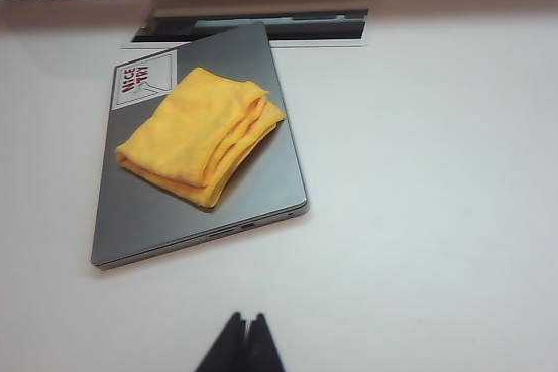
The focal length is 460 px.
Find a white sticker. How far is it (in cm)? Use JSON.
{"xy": [148, 79], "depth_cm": 62.9}
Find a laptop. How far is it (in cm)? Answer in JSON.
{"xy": [143, 221], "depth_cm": 48.0}
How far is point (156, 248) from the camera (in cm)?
45.8
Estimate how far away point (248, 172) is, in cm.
48.7
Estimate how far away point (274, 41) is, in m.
0.65
